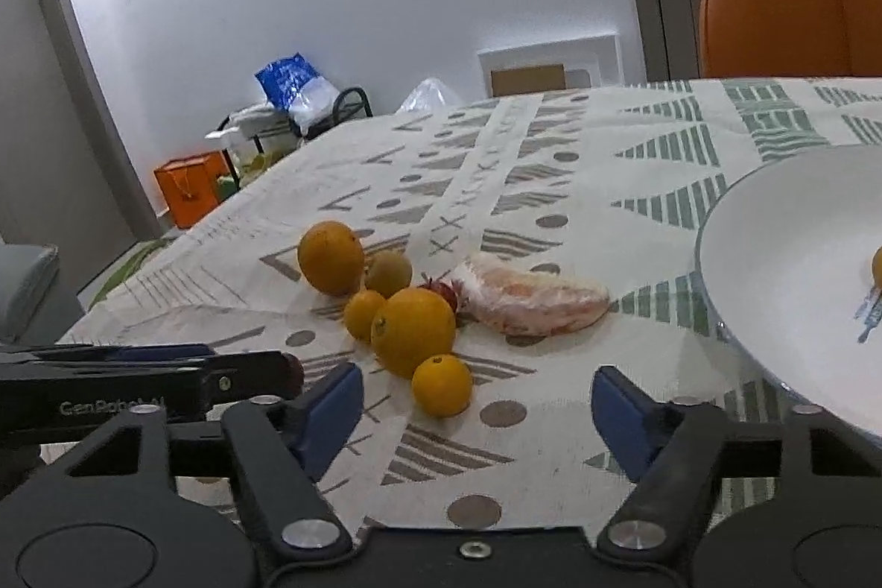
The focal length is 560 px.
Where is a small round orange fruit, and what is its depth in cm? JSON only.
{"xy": [329, 248], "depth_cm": 30.0}
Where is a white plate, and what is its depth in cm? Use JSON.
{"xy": [784, 248], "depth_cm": 22.8}
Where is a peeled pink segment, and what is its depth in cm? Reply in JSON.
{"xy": [515, 302], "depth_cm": 24.1}
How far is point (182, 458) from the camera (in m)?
0.078
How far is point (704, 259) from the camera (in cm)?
20.1
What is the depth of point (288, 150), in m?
2.054
